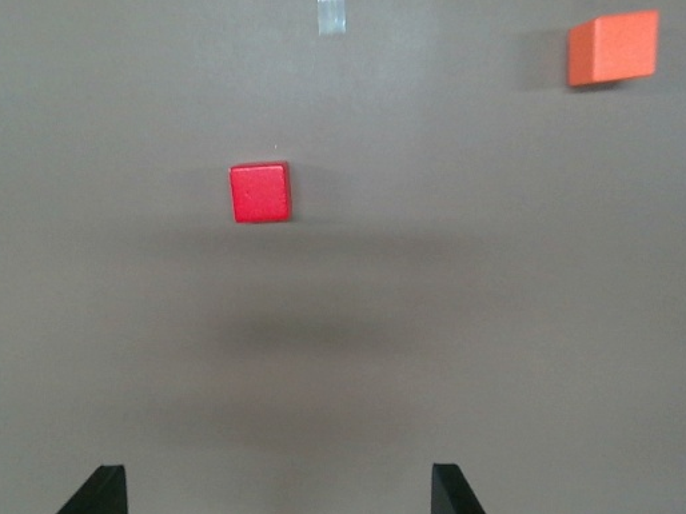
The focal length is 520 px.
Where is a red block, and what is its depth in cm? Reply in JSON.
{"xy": [259, 184], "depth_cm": 45.9}
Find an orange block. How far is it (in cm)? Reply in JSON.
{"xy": [615, 47], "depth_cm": 41.8}
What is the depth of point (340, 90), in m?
0.473
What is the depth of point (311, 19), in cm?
45.7
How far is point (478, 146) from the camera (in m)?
0.485
